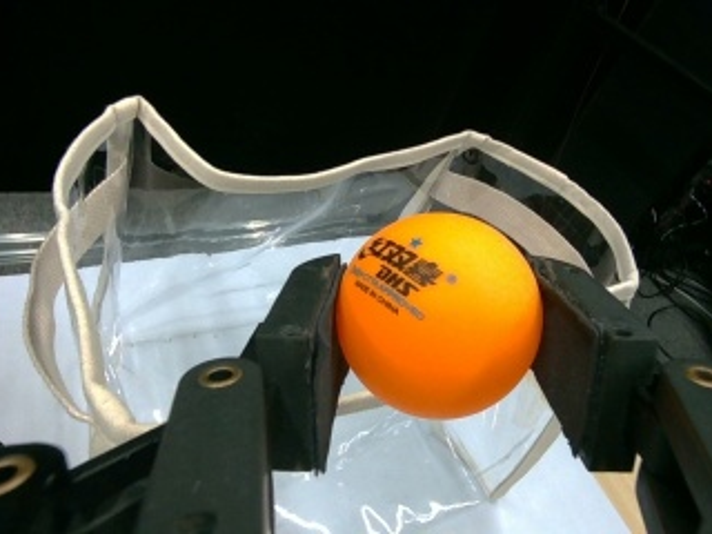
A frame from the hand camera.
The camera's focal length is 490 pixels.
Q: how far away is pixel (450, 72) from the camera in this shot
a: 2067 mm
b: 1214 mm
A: b
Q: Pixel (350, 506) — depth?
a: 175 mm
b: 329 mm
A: b
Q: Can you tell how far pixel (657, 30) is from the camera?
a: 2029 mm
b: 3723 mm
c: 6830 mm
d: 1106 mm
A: d
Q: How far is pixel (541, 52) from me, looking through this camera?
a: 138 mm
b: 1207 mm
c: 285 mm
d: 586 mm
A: b
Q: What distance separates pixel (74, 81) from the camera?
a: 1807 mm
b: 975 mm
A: b
